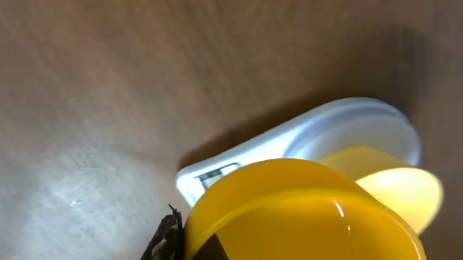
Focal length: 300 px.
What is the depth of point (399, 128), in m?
0.258
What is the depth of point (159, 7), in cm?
21.0
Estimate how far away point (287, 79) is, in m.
0.257
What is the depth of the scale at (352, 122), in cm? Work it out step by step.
Actual size ≈ 20.6 cm
Edges: (185, 167), (411, 126)
Apparent size = √((411 - 185)² + (167 - 126)²) = 230 px
Distance from the camera = focal length · actual size / apparent size = 300 · 20.6 / 230 = 26.9 cm
